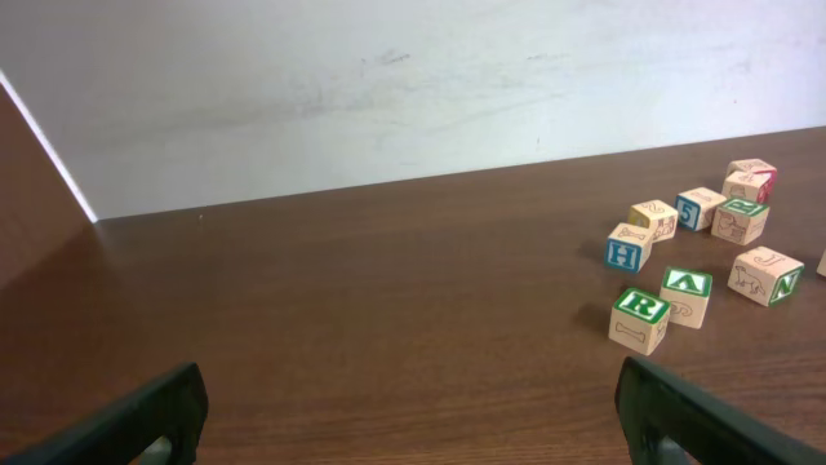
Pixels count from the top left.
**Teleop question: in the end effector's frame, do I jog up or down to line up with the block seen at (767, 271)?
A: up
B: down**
B

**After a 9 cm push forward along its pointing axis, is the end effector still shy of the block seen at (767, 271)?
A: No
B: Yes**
B

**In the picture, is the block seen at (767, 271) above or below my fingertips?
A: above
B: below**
A

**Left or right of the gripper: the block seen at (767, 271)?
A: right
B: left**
A

